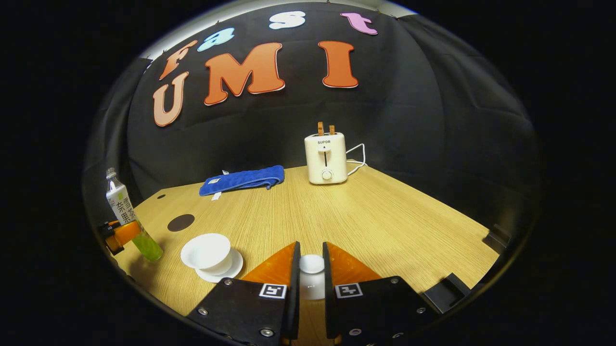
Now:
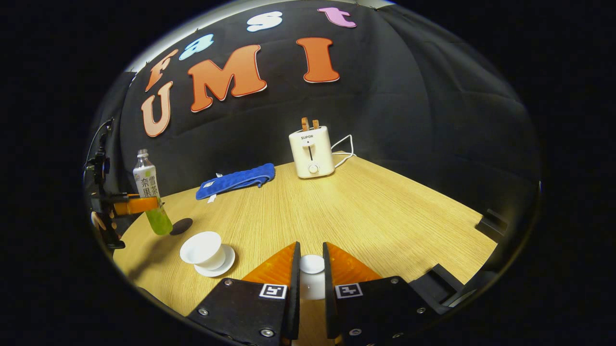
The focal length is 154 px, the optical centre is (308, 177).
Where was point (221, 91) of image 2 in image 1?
[237, 87]
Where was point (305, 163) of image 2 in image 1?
[319, 169]
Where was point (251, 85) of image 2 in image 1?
[269, 83]
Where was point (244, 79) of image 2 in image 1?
[262, 77]
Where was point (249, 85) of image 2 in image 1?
[266, 83]
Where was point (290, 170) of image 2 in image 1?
[300, 174]
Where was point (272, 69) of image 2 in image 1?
[292, 70]
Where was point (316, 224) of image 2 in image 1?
[331, 233]
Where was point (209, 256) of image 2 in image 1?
[216, 262]
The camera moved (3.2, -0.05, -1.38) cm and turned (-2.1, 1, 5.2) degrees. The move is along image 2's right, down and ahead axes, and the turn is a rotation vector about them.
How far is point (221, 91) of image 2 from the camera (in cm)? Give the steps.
In image 1: (237, 87)
Lens distortion: too large to triangulate
Depth: about 54.3 cm
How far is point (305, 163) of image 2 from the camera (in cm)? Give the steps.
In image 1: (319, 169)
Lens distortion: small
Without the rotation = (319, 169) rotated by (2.1, -1, -5.2) degrees = (315, 163)
Shift in x = 315 - 305 = 10 px
Pixels from centre = 315 - 308 = 7 px
Depth = (focal length * move right - pixels from centre * move ahead) / shift = (154 * 3.2 - 7 * (-1.38)) / 10 = (492.8 - (-9.66)) / 10 = 502.46 / 10 = 50.2 cm
